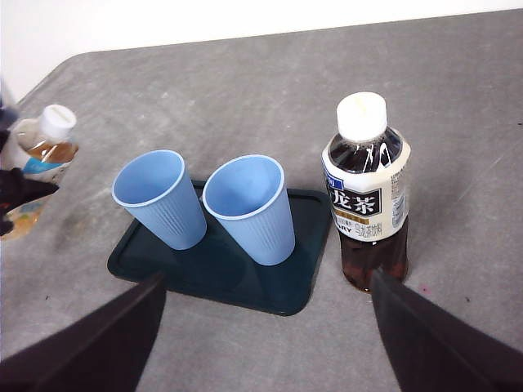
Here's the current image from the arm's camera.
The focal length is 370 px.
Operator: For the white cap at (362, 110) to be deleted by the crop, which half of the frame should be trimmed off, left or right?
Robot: Right
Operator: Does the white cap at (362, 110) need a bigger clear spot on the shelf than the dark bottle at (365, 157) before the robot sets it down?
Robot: No
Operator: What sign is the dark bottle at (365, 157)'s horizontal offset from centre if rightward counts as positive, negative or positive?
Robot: Positive
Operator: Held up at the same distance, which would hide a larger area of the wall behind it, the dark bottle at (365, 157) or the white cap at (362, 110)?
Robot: The dark bottle
